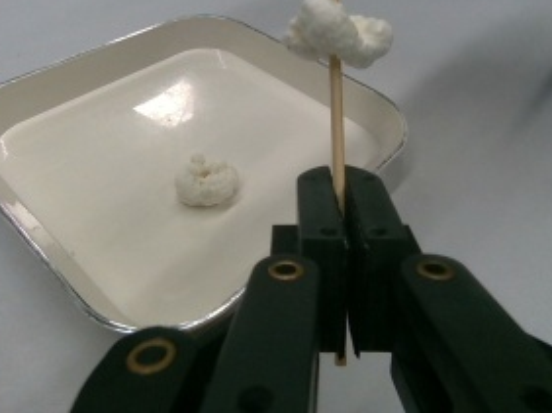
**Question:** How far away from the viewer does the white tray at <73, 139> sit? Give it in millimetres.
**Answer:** The camera is separated from the white tray at <73, 139> by 190 millimetres.

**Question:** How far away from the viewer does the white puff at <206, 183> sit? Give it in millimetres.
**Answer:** The camera is separated from the white puff at <206, 183> by 163 millimetres.

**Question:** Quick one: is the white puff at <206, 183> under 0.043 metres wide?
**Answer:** Yes.

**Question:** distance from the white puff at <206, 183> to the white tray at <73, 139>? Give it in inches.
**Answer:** The direct distance between the white puff at <206, 183> and the white tray at <73, 139> works out to 2.9 inches.

